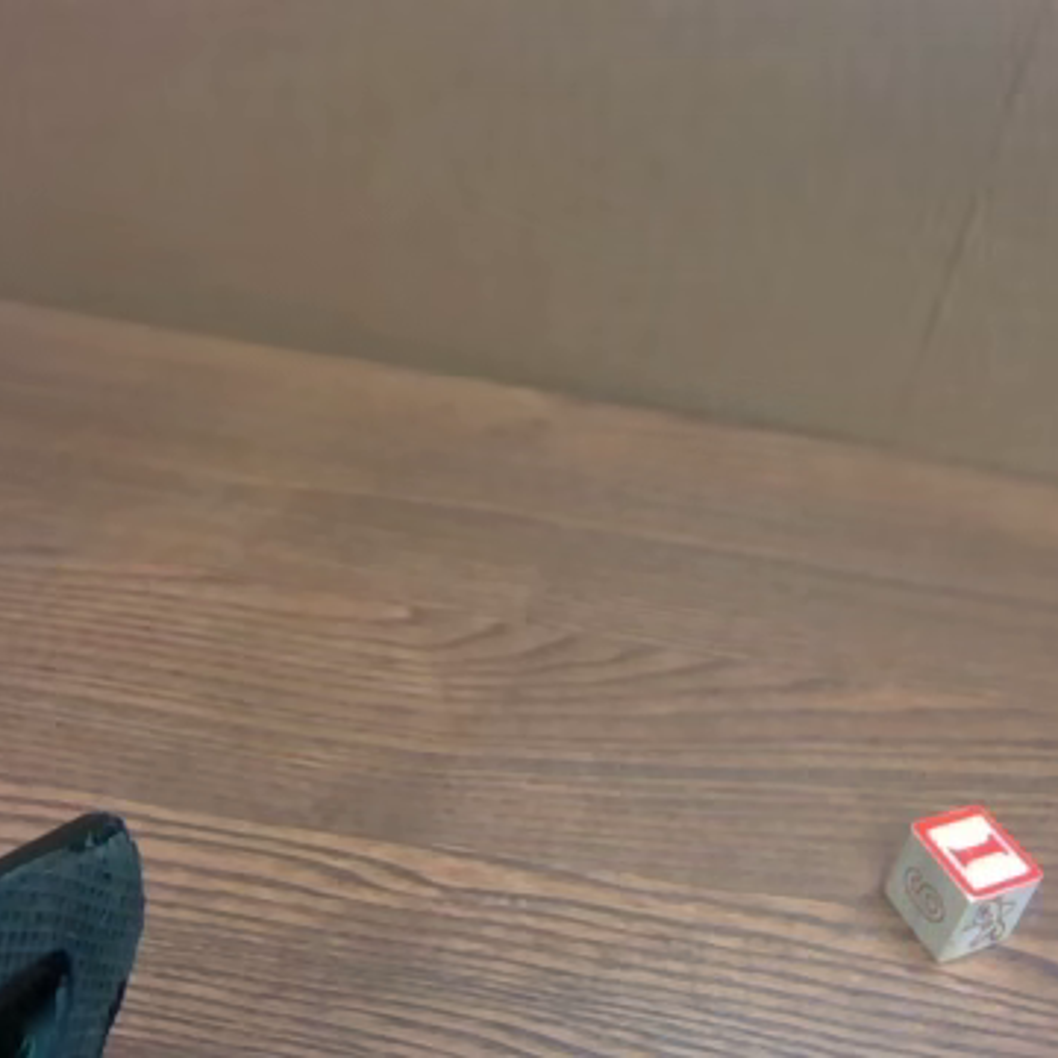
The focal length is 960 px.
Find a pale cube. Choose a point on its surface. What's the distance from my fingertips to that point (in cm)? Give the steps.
Where the fingertips would meet: at (613, 870), depth ≈ 9.5 cm
Pale cube: at (962, 880), depth ≈ 27.9 cm
Forward = object depth − fingertip depth = 27.9 − 9.5 = 18.4 cm
Right of the fingertips ≈ 10.0 cm
Down from the fingertips ≈ 6.8 cm
Distance = √(forward² + right² + down²) = √(18.4² + 10.0² + 6.8²) = 22.0 cm
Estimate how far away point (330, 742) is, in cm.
32.7
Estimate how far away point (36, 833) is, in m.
0.277
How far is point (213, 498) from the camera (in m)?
0.448
